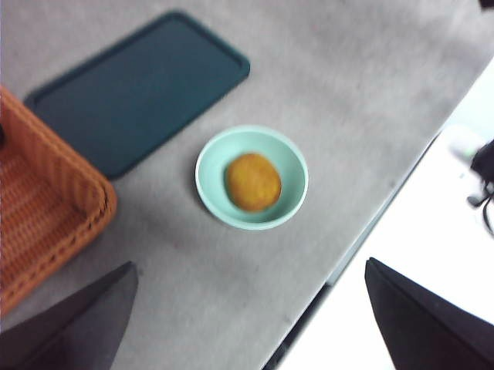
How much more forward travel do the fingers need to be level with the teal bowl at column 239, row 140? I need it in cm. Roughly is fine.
30 centimetres.
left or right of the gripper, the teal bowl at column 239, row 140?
Left.
